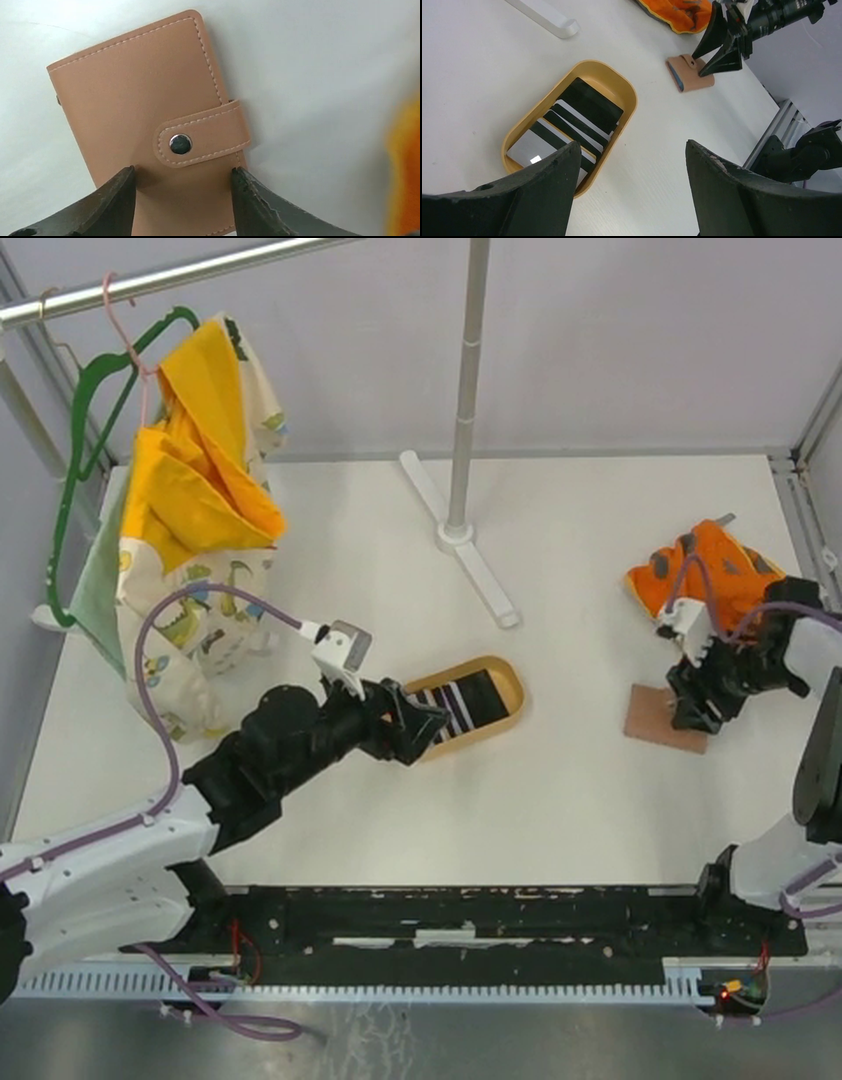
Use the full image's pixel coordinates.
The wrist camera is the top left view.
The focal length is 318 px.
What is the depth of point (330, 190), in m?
0.16
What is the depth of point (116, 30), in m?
0.15
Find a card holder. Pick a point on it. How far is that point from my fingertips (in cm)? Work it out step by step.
Where the fingertips would meet: pixel (182, 173), depth ≈ 15.0 cm
Card holder: pixel (148, 107), depth ≈ 14.5 cm
Ahead = object depth - fingertip depth = 14.5 - 15.0 = -0.5 cm
Right of the fingertips ≈ -1.6 cm
Down from the fingertips ≈ -3.0 cm
Straight-line distance = sqrt(ahead^2 + right^2 + down^2) = sqrt((-0.5)^2 + (-1.6)^2 + (-3.0)^2) = 3.4 cm
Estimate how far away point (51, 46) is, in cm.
15.9
